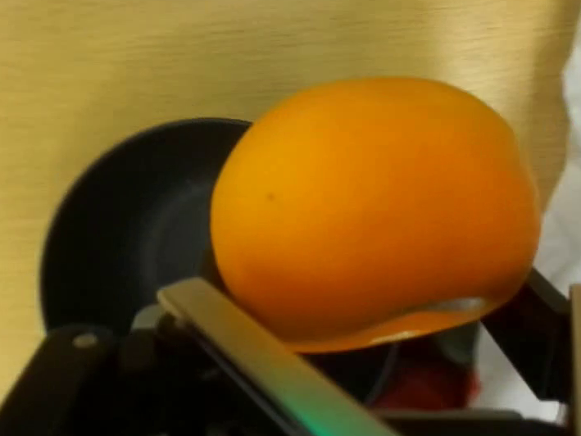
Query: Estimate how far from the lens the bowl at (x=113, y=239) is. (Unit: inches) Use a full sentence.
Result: From the lens, the bowl at (x=113, y=239) is about 12.5 inches away.
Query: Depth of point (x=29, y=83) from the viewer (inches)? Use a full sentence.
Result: In this image, the depth of point (x=29, y=83) is roughly 13.2 inches.
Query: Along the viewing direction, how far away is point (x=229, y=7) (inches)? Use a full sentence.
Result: The camera is separated from point (x=229, y=7) by 12.6 inches.
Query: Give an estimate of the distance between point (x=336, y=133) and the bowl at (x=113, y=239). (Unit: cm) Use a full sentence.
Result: A straight line from point (x=336, y=133) to the bowl at (x=113, y=239) would be 22.0 centimetres long.
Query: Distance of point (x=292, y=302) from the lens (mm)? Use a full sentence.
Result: The distance between the lens and point (x=292, y=302) is 123 millimetres.
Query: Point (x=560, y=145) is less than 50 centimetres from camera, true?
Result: Yes
